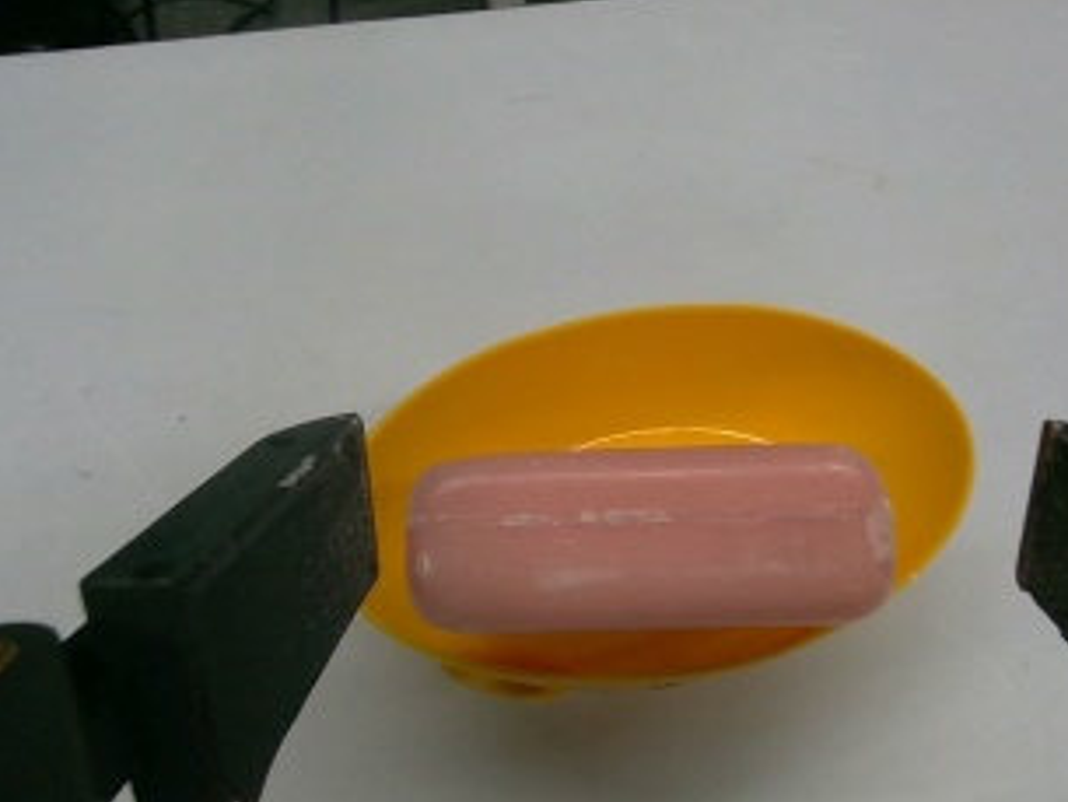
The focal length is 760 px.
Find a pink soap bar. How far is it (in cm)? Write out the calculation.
Pixel: (670, 537)
Endpoints: (407, 543), (890, 533)
Apparent span = √((890 − 407)² + (543 − 533)²) = 483 px
Real span ≈ 7.4 cm
Distance from the camera = focal length × real span ÷ apparent span = 760 × 7.4 ÷ 483 = 11.6 cm
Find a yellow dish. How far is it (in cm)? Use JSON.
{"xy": [688, 372], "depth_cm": 17.3}
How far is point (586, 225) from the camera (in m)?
0.25
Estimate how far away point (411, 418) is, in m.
0.15
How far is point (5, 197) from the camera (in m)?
0.24
